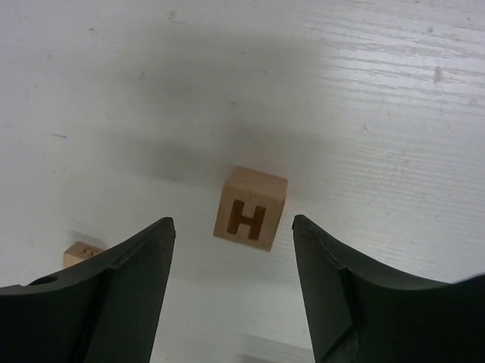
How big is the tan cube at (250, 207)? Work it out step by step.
Actual size ≈ 2.8 cm
Edge pixels: (220, 199), (280, 216)
Apparent size = √((280 − 220)² + (216 − 199)²) = 62 px
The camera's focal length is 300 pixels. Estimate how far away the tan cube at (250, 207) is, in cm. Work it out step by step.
Depth = focal length × actual size / apparent size = 300 × 2.8 / 62 = 13.5 cm
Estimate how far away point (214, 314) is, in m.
0.21
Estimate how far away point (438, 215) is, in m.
0.16
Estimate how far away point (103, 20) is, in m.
0.15
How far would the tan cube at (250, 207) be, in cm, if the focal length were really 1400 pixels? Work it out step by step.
Depth = focal length × actual size / apparent size = 1400 × 2.8 / 62 = 63.2 cm
